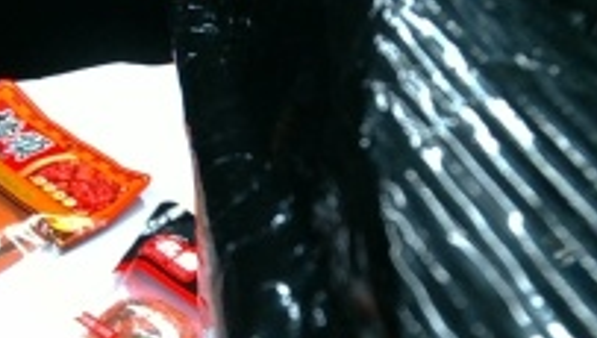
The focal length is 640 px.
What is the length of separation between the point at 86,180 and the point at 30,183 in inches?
1.52

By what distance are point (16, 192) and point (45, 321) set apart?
11.3cm

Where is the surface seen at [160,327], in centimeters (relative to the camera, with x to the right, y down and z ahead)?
(-7.9, 9.2, 36.4)

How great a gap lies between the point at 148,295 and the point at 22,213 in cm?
12.1

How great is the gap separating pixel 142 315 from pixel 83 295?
0.057 meters

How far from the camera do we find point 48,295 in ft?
1.311

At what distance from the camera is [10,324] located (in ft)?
1.243

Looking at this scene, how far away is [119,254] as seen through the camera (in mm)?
435

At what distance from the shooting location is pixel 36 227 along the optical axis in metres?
0.432

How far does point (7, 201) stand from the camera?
44.3 cm

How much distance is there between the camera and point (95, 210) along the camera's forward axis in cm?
45.3

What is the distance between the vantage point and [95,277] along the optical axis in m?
0.415

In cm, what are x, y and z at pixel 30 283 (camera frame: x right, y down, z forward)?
(-17.1, 7.4, 40.7)

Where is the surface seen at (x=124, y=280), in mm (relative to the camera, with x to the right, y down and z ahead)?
(-107, 69, 392)

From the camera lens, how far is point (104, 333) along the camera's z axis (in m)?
0.355

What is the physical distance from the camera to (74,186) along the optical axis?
47.2 cm
